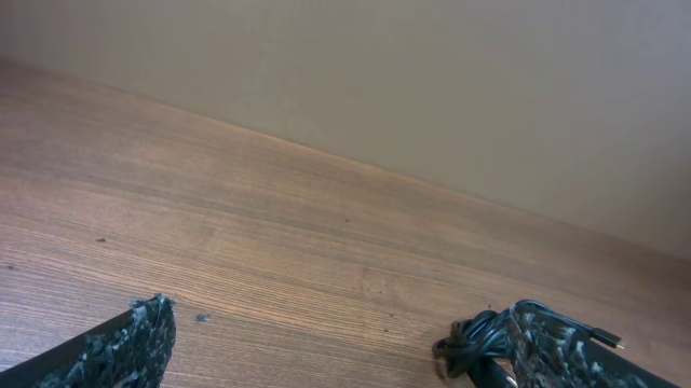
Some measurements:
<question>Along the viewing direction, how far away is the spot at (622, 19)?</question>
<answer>around 0.521 meters</answer>
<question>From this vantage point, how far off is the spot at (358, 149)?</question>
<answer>around 0.629 meters</answer>
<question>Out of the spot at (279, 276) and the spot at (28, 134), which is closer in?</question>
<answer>the spot at (279, 276)</answer>
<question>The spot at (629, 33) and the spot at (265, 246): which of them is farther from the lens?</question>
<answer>the spot at (629, 33)</answer>
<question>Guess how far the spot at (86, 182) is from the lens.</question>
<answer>around 0.363 meters</answer>
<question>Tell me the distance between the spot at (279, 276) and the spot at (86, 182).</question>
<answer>around 0.227 meters</answer>
